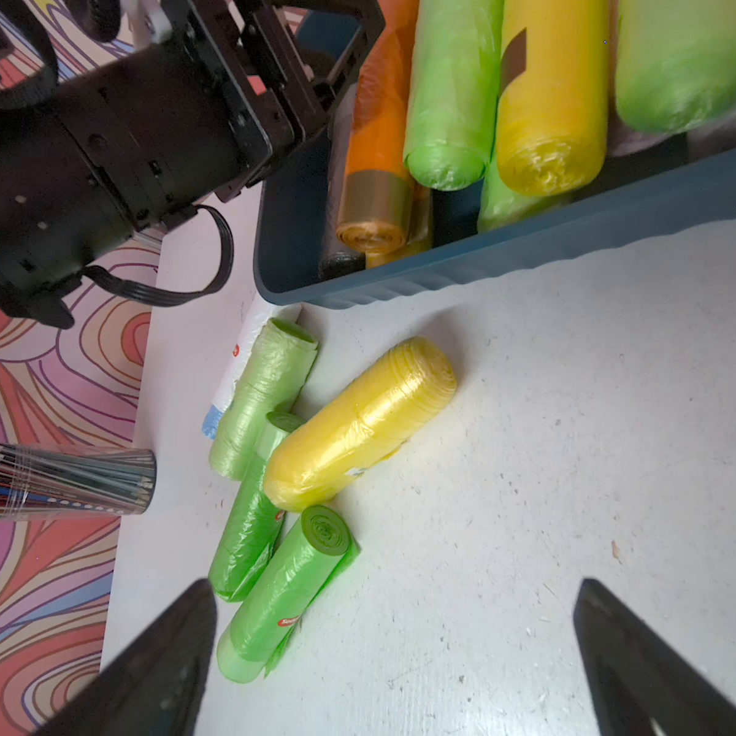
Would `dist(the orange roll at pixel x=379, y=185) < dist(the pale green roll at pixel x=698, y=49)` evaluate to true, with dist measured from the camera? no
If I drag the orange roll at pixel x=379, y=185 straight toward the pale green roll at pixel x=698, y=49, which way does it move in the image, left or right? right
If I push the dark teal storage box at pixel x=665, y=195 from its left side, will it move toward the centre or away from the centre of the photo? away from the centre
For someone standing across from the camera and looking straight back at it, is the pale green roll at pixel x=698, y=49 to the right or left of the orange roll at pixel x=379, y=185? left
